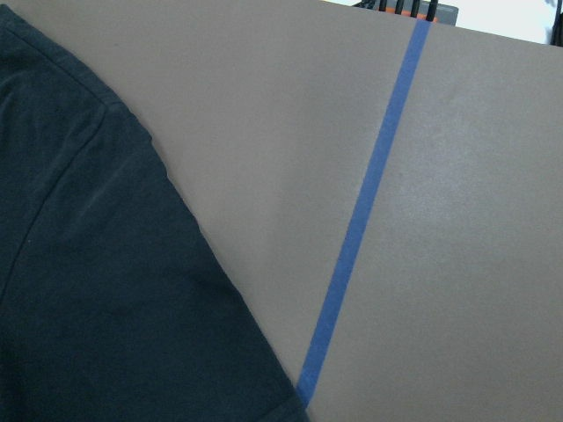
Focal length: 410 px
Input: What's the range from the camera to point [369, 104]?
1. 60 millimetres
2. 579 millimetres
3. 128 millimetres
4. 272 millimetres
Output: 4
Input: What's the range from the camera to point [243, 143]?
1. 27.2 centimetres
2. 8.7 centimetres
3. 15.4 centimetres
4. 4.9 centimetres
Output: 1
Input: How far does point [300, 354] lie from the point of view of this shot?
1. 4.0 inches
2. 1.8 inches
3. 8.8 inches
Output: 3
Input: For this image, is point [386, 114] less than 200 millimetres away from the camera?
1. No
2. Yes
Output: 1
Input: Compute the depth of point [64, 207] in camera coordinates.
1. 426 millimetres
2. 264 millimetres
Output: 2
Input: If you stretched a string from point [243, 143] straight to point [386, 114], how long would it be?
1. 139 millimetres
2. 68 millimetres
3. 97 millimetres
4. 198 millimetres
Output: 3
